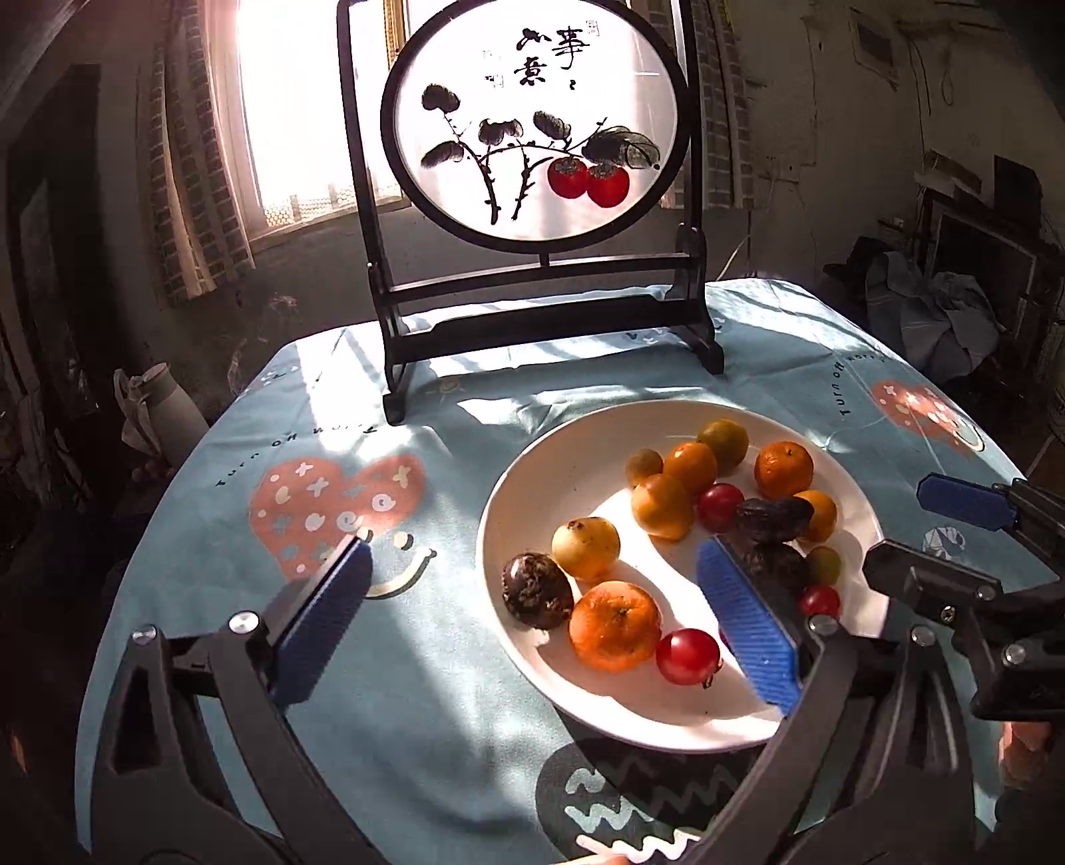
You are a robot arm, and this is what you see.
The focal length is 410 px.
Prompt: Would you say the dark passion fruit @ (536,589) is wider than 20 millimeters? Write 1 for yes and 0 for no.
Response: 1

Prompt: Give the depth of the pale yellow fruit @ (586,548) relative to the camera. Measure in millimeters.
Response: ~209 millimeters

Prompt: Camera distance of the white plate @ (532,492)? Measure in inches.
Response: ~10.6 inches

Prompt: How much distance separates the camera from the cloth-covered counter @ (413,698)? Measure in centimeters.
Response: ~17.7 centimeters

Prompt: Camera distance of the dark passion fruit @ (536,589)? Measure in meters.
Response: ~0.187 meters

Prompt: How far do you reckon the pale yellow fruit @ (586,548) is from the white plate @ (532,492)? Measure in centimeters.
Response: ~7.0 centimeters

